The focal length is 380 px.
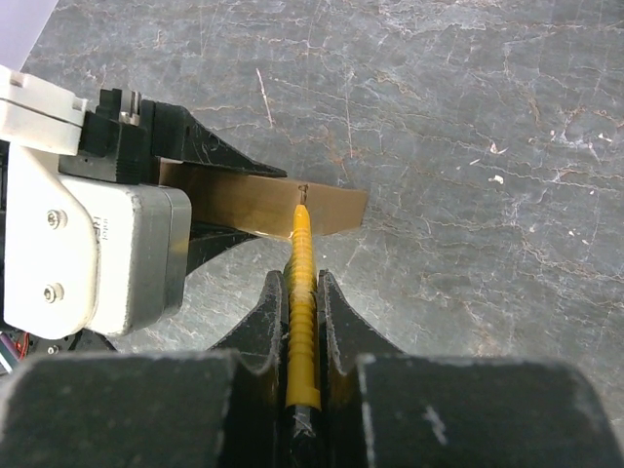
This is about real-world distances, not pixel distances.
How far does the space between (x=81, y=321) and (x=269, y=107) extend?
317 millimetres

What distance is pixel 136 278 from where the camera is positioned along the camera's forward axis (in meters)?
0.102

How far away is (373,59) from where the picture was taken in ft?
1.137

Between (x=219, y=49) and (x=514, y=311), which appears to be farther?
(x=219, y=49)

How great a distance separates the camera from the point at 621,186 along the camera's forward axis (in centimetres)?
27.0

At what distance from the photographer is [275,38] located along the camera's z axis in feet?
1.266

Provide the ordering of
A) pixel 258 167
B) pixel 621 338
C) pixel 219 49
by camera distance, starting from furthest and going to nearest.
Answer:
pixel 219 49 > pixel 621 338 > pixel 258 167

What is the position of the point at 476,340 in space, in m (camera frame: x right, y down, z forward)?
(0.128, 0.082, 0.291)

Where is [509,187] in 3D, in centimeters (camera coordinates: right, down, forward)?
(15.5, -3.7, 29.6)

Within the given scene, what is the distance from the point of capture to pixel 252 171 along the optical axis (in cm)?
22.7

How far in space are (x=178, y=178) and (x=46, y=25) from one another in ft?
1.546

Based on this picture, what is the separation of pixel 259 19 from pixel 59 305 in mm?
383

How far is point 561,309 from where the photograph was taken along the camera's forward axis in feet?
0.901

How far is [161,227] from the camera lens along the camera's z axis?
107 millimetres

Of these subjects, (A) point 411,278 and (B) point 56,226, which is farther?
(A) point 411,278

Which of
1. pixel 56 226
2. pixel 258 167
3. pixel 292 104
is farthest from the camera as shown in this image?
pixel 292 104

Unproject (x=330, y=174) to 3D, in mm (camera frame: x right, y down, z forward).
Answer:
(18, -55, 349)

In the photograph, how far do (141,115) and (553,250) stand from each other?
0.938 ft

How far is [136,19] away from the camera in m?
0.459

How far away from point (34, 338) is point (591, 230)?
0.569 meters

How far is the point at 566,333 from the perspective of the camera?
0.272 meters

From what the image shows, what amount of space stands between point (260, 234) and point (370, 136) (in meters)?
0.171
